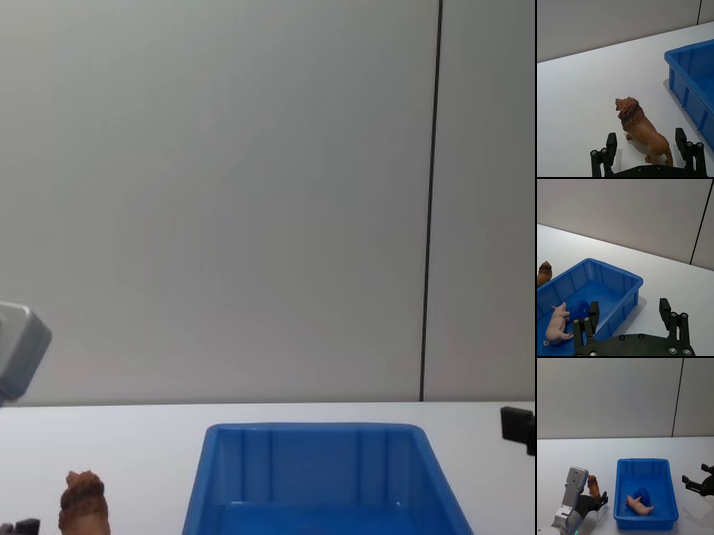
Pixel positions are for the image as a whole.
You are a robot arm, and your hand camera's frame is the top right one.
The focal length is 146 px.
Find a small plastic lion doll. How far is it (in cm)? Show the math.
Pixel: (640, 132)
Opposite edges: (616, 98), (659, 156)
Apparent size = √((659 - 616)² + (156 - 98)²) = 72 px
Physical size ≈ 7.9 cm
Distance from the camera = focal length × physical size / apparent size = 146 × 7.9 / 72 = 16.0 cm
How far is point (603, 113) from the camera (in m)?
0.25
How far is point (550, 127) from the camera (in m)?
0.23
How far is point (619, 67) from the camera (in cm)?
33.5
